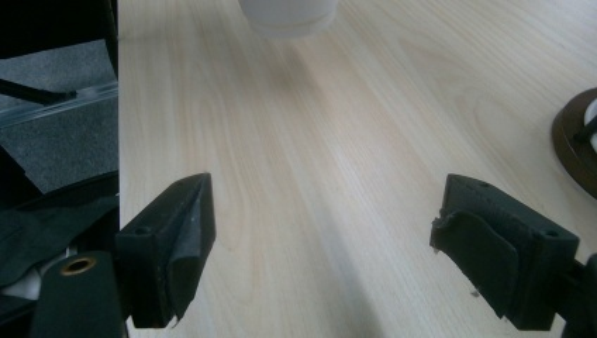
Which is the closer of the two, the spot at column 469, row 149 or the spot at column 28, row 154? The spot at column 469, row 149.
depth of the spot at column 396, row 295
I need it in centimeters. About 15.2 cm.
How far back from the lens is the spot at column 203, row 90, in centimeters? About 24.3 cm.
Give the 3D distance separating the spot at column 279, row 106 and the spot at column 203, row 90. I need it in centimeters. About 6.4 cm.
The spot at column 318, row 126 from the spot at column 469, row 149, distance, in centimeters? About 10.0 cm.
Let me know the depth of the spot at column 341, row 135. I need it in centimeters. About 21.0 cm.
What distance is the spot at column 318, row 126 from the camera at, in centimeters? About 21.6 cm.
